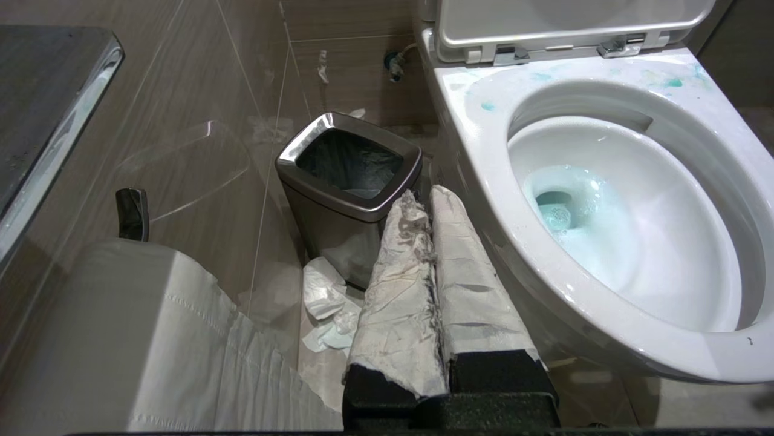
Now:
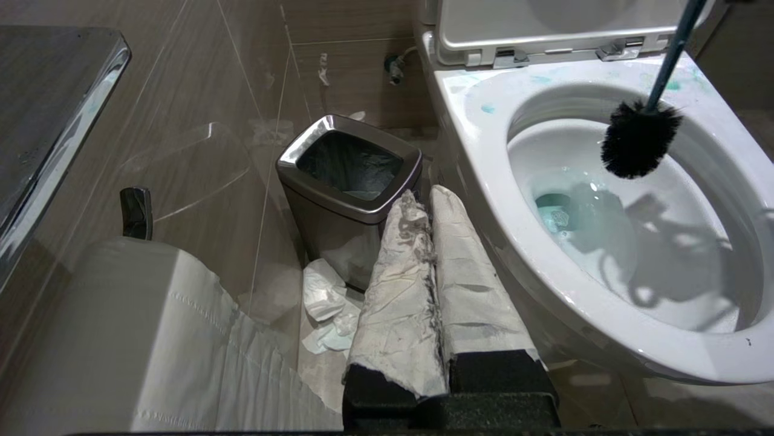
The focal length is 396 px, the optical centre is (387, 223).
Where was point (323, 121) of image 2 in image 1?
[322, 119]
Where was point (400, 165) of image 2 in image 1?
[400, 163]
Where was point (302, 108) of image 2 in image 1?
[301, 106]
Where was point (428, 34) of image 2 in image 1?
[428, 31]
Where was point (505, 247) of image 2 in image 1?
[505, 245]
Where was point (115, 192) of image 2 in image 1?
[111, 192]
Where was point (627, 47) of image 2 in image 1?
[629, 44]
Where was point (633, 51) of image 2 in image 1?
[634, 47]
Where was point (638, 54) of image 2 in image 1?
[640, 51]
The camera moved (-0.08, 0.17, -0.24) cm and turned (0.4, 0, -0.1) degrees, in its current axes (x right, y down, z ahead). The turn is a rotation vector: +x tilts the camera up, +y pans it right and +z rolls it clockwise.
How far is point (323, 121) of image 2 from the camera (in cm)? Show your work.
In image 1: (322, 119)
Lens distortion: small
With the camera's turn undone = (322, 119) rotated by (-0.4, 0, 0.1) degrees = (322, 122)
Disparity in x = 322 - 323 = -1 px, too small to triangulate
Depth ~ 76.5 cm
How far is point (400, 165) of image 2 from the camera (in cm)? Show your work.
In image 1: (400, 163)
Lens distortion: small
With the camera's turn undone = (400, 163) rotated by (-0.4, 0, 0.1) degrees = (400, 166)
Disparity in y = 166 - 165 = 1 px, too small to triangulate
Depth ~ 72.7 cm
